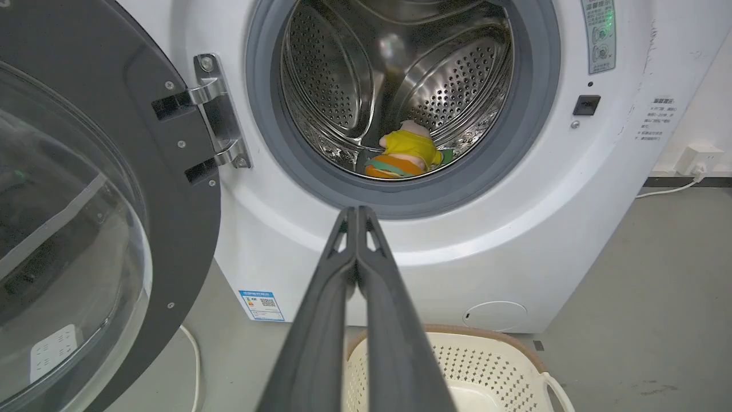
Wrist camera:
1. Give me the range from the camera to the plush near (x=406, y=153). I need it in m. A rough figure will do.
About 0.55 m.
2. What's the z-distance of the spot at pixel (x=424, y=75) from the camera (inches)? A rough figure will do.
About 25 in.
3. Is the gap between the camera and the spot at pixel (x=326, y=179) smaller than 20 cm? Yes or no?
No.
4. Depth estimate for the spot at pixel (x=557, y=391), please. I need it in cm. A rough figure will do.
About 35 cm.
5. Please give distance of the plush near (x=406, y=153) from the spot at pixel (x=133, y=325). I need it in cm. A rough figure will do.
About 47 cm.
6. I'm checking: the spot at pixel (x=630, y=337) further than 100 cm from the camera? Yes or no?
No.
